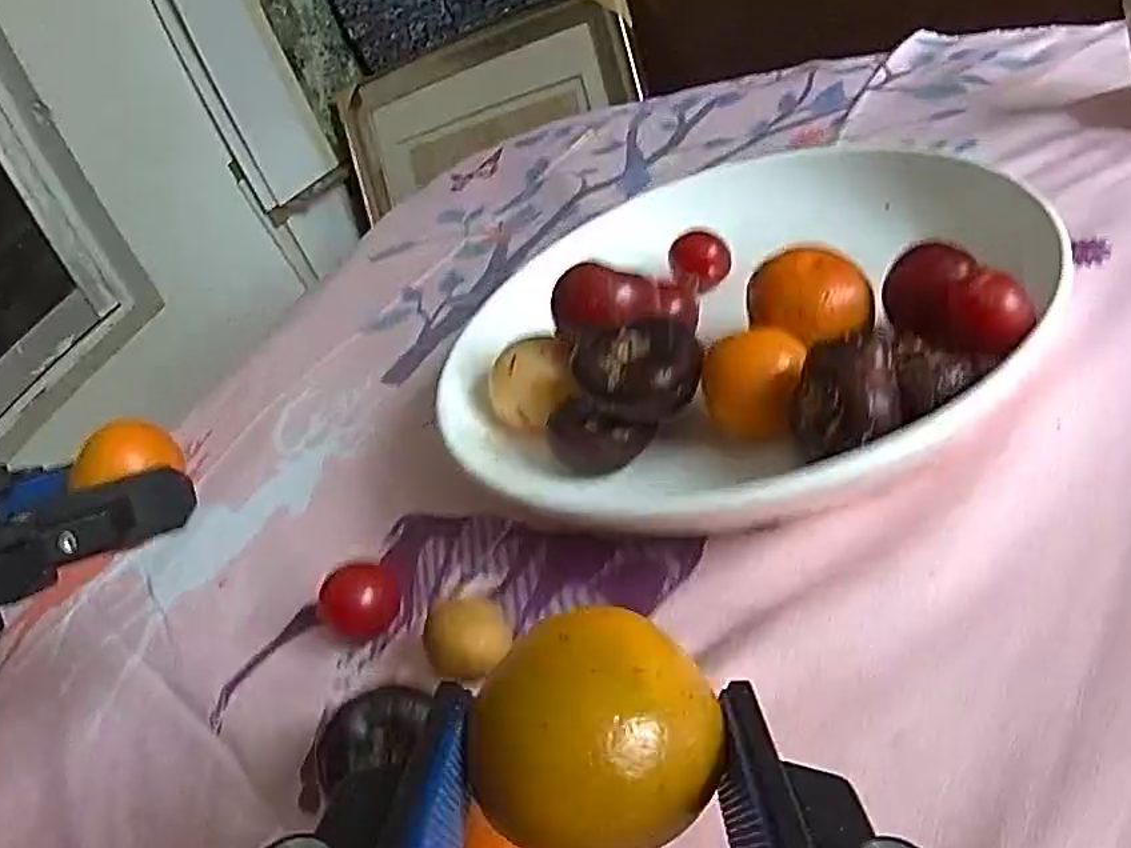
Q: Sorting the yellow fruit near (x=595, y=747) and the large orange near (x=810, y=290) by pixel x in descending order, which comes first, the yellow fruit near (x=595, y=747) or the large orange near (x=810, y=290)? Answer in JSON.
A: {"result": "the large orange"}
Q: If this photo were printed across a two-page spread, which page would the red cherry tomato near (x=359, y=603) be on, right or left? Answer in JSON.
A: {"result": "left"}
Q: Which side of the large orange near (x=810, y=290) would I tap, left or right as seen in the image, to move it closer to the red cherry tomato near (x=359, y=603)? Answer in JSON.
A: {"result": "right"}
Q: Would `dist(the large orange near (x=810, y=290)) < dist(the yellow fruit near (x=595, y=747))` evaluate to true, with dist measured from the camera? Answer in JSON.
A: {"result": "no"}
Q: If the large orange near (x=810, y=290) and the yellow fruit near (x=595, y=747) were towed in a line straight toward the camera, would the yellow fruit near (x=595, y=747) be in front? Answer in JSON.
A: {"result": "yes"}
